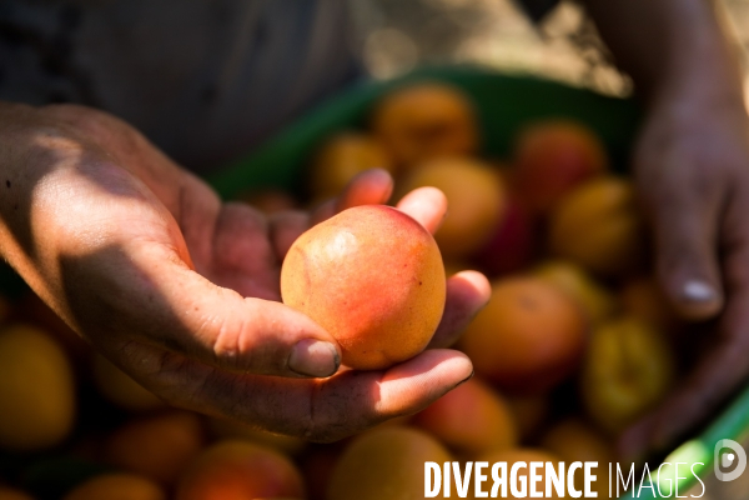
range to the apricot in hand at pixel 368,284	32.8 cm
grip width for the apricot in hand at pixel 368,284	5.0 cm
